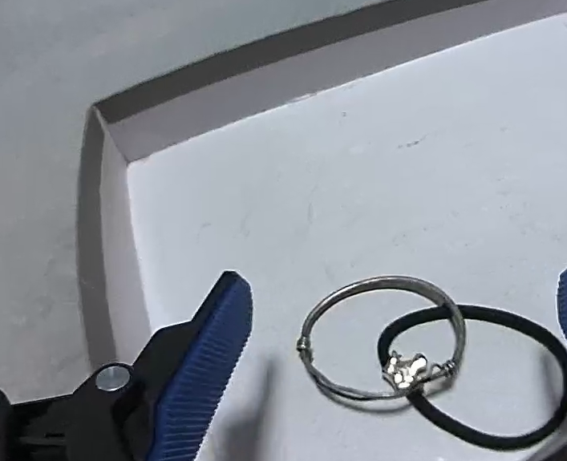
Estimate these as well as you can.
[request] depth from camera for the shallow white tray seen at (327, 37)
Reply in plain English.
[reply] 0.215 m, roughly.
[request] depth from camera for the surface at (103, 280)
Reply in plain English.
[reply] 0.155 m, roughly.
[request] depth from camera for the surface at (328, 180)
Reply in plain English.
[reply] 0.196 m, roughly.
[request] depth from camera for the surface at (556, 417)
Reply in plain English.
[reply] 0.118 m, roughly.
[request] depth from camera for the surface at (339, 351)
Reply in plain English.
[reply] 0.151 m, roughly.
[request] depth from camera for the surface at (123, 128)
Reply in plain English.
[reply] 0.216 m, roughly.
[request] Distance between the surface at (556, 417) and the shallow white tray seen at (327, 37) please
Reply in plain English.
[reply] Looks like 0.183 m.
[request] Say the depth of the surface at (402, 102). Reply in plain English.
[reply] 0.217 m, roughly.
